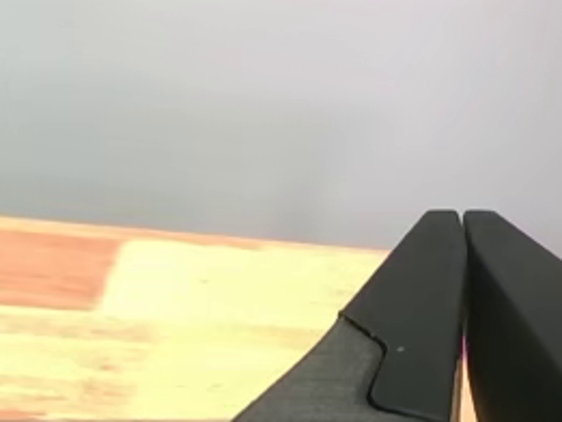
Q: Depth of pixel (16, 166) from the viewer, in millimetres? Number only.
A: 1097
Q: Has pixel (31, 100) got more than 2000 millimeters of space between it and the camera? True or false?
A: False
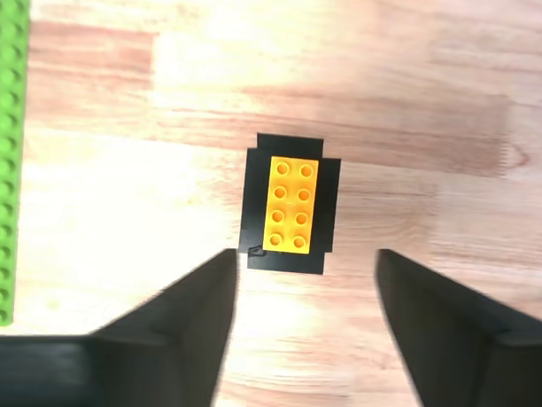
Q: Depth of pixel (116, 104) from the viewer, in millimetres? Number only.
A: 260
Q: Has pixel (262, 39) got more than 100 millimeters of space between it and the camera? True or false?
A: True
